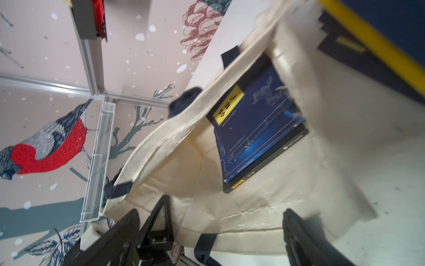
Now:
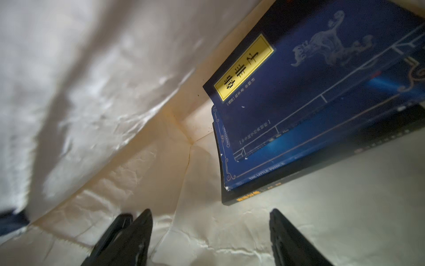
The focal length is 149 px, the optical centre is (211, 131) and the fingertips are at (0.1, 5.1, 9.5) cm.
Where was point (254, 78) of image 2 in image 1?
[235, 110]
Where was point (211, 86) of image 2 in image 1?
[211, 116]
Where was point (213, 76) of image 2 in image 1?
[212, 109]
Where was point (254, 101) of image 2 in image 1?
[236, 124]
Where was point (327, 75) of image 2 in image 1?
[266, 110]
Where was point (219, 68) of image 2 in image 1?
[215, 104]
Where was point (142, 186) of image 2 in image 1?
[173, 181]
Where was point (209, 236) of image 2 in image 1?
[215, 212]
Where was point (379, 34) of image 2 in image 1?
[283, 91]
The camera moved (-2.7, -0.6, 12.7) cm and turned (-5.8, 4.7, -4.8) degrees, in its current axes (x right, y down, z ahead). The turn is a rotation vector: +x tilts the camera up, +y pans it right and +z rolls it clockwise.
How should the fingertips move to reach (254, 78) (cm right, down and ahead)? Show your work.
In image 1: (235, 110)
Lens distortion: small
With the camera's turn undone = (235, 110) rotated by (5.8, -4.7, 4.8) degrees = (225, 96)
Disparity in x = 225 - 254 = -29 px
Pixels from centre = 225 - 211 = 14 px
Depth = (focal length · move right - pixels from centre · move ahead) / disparity = (149 · (-2.7) - 14 · 12.7) / (-29) = (-402.3 - 177.8) / (-29) = -580.1 / (-29) = 20.0 cm
Right of the camera ≈ 5.8 cm
Down from the camera ≈ -6.6 cm
From the fingertips = (right, down, depth) - fingertips = (5.8, -6.6, 20.0) - (0.1, 5.1, 9.5) = (5.7, -11.7, 10.5) cm
Between the fingers? no
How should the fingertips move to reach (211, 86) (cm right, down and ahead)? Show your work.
In image 1: (211, 116)
Lens distortion: small, but non-square pixels can throw off triangulation
Depth ≈ 24.7 cm
Right of the camera ≈ 0.1 cm
Down from the camera ≈ -6.9 cm
From the fingertips = (right, down, depth) - fingertips = (0.1, -6.9, 24.7) - (0.1, 5.1, 9.5) = (0.0, -12.0, 15.2) cm
Between the fingers? no
